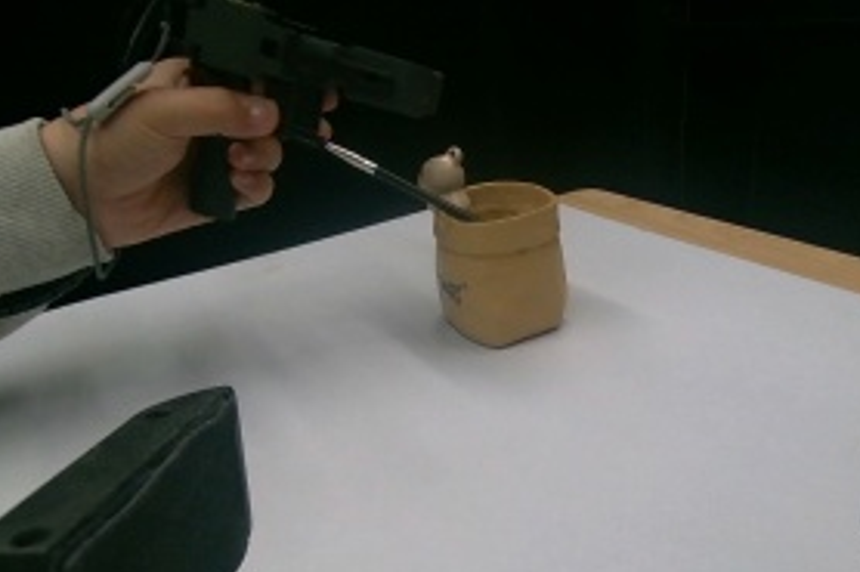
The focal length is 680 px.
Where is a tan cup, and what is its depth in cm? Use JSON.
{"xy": [502, 279], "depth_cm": 37.2}
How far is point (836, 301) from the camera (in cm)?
40.2
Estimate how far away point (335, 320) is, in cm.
45.2
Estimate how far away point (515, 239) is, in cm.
36.1
